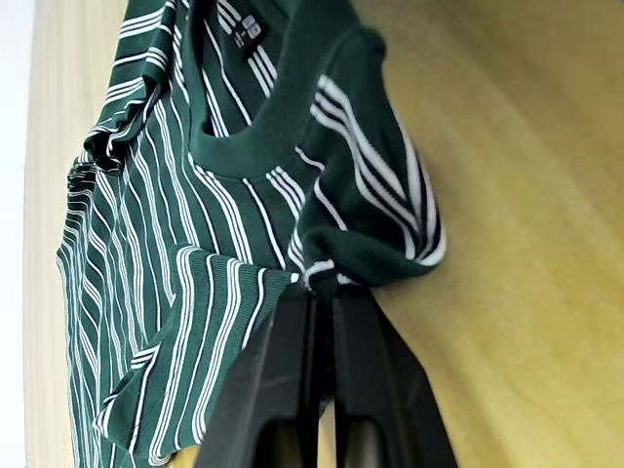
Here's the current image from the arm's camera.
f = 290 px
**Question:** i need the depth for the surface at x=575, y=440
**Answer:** 2.9 in

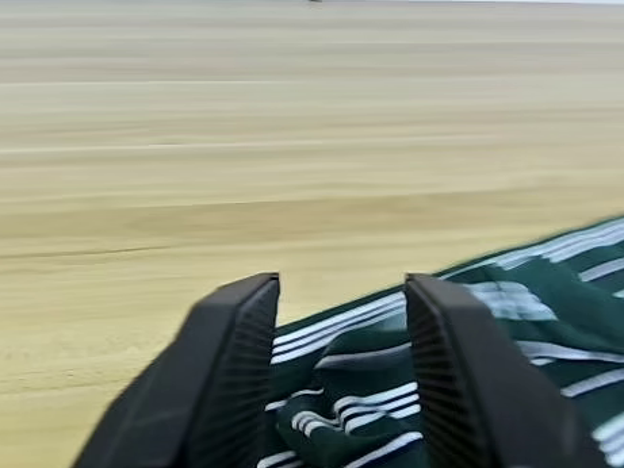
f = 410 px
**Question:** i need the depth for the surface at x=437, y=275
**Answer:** 7.5 in

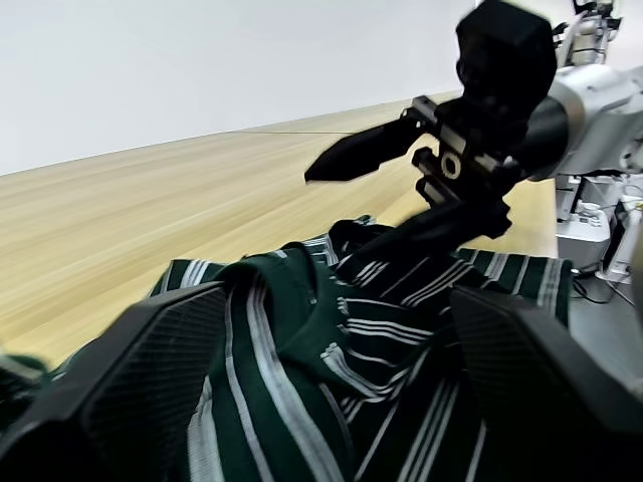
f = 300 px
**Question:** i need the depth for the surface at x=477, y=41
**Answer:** 6.3 in

